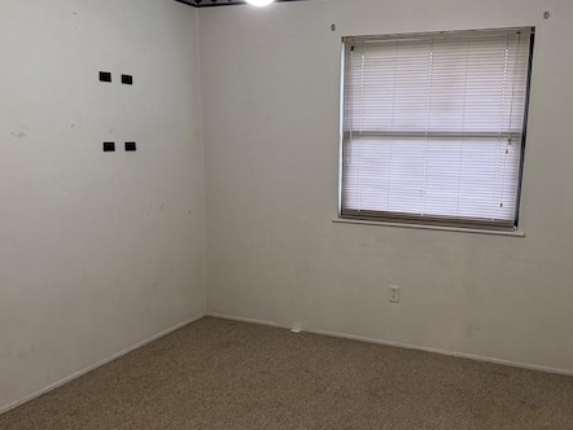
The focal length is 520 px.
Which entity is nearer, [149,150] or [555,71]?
[555,71]

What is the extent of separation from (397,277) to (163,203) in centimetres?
169

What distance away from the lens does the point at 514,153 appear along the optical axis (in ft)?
10.0

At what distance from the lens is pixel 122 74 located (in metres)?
3.33

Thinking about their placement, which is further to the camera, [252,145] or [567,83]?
[252,145]

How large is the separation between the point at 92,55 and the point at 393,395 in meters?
2.57

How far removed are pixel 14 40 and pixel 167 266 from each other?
66.3 inches

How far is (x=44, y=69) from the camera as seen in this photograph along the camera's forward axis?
286 centimetres

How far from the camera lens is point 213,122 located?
394 centimetres

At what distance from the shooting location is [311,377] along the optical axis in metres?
3.06

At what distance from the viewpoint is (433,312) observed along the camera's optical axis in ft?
11.0

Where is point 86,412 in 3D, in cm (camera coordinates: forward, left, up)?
(272, 103, -102)

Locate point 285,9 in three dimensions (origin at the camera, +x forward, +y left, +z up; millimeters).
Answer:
(3570, -3, 1357)

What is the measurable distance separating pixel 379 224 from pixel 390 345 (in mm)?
839

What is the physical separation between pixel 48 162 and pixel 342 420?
2049 millimetres

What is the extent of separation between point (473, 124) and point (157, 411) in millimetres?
2428

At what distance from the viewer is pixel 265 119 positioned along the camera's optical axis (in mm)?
3737

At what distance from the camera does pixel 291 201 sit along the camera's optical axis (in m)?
3.73

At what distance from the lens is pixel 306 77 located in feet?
11.7

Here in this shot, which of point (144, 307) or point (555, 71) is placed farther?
point (144, 307)

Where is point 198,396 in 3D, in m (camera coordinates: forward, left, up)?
(2.86, 0.48, -1.00)
